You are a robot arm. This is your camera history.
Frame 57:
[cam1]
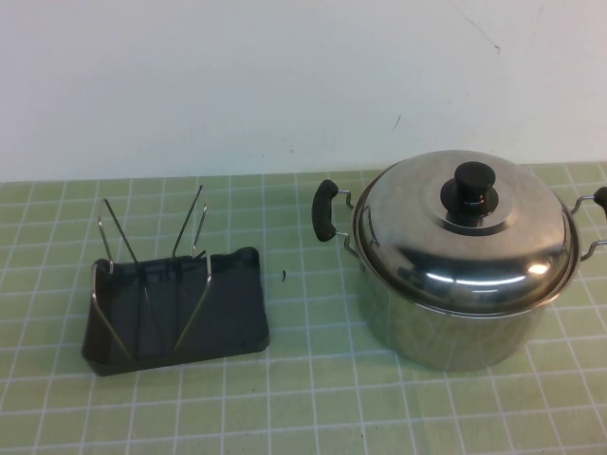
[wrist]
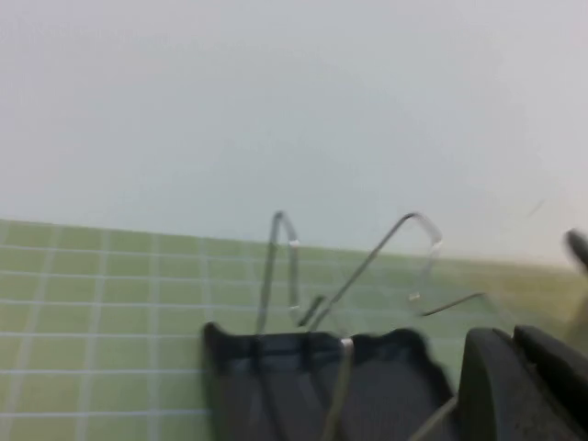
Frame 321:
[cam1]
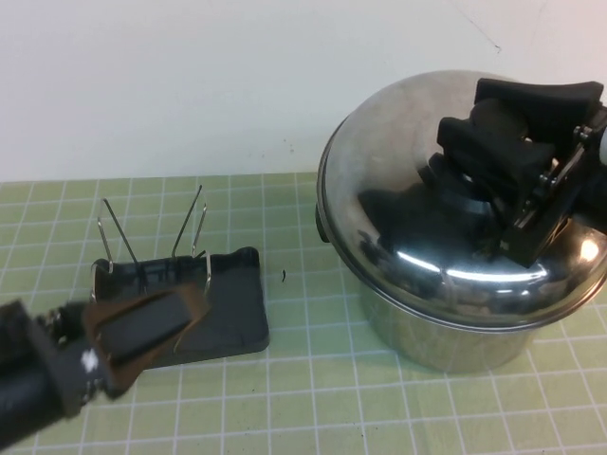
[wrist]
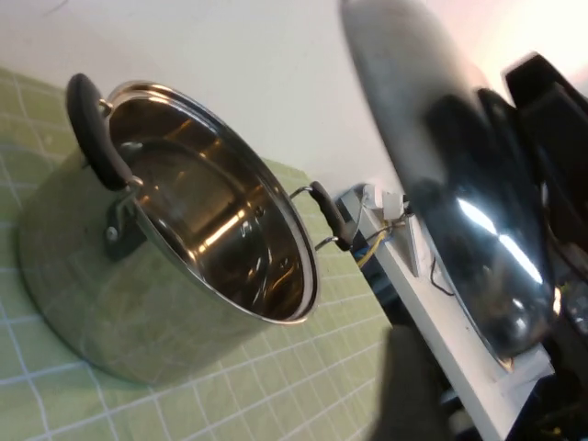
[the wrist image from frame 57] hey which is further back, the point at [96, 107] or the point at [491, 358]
point at [96, 107]
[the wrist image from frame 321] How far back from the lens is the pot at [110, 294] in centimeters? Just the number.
38.1
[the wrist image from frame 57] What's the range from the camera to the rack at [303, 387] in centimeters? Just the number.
47.0
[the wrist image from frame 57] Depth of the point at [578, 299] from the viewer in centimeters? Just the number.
68.1
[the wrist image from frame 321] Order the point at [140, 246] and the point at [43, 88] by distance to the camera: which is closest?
point at [140, 246]
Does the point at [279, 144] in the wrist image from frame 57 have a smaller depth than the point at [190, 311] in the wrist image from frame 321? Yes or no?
No.
